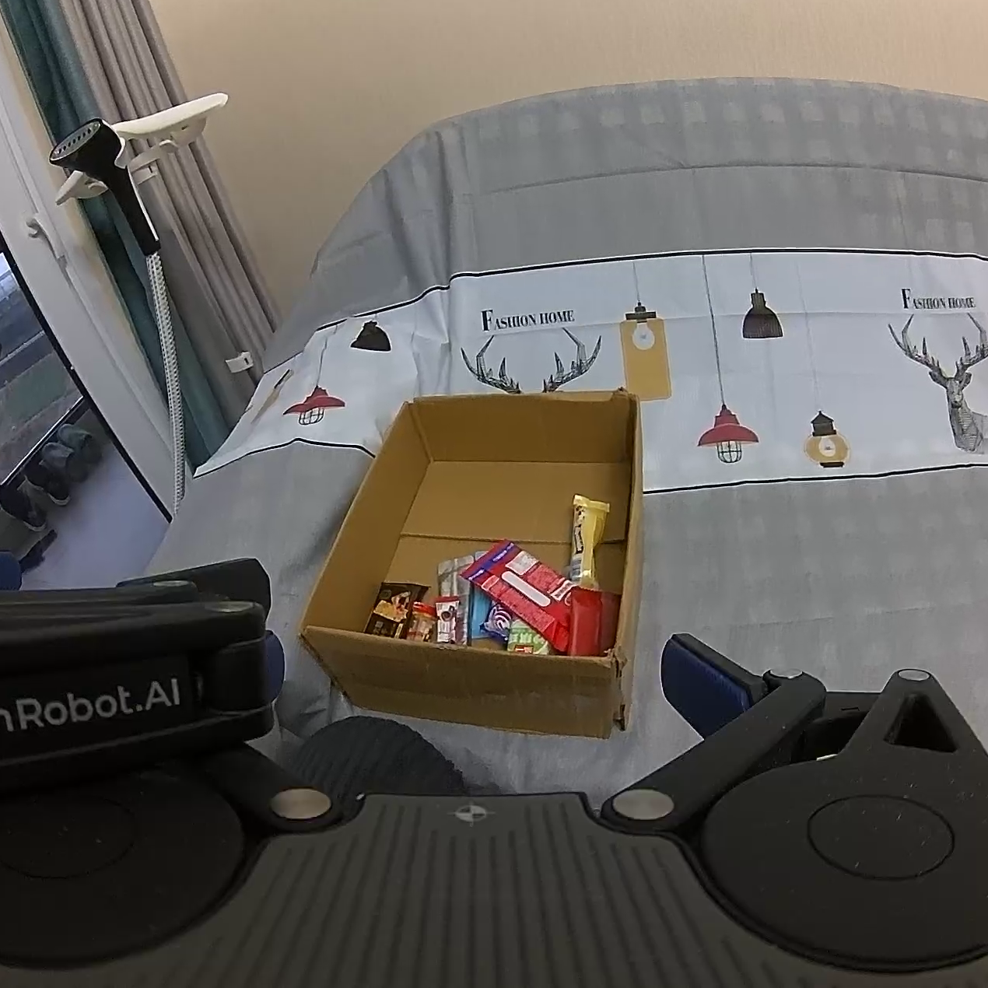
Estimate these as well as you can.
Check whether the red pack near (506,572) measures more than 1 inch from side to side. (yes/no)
Yes
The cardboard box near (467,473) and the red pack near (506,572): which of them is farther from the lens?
the cardboard box
